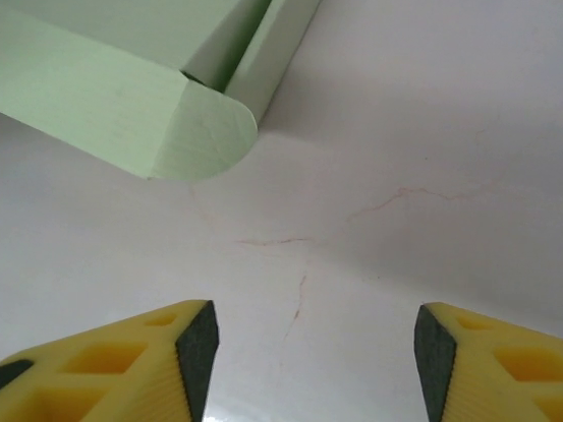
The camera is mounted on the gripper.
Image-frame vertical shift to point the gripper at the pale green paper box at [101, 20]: up
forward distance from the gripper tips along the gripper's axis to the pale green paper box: 8.6 centimetres
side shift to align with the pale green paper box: left by 7.9 centimetres
